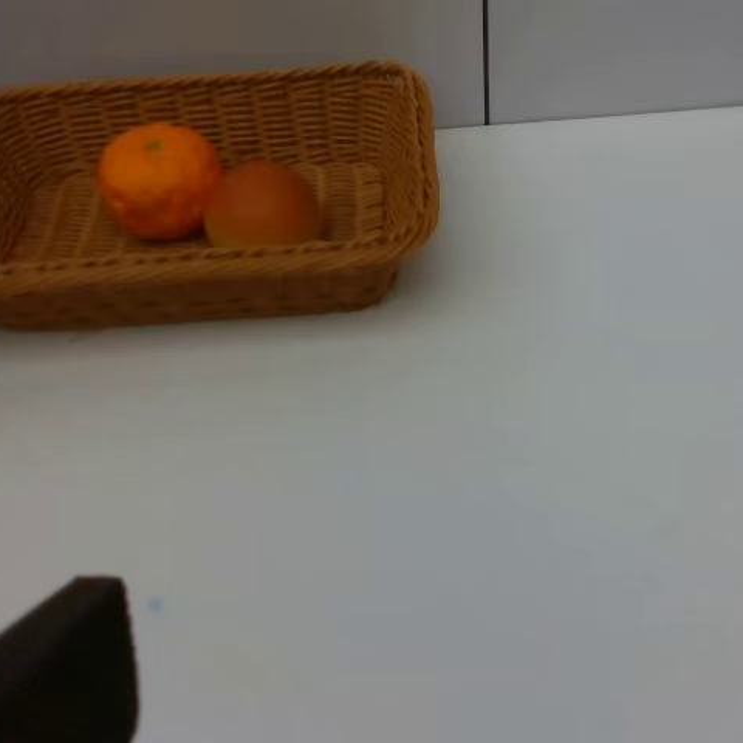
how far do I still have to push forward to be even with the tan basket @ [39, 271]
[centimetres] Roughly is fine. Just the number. 38
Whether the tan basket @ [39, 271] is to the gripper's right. no
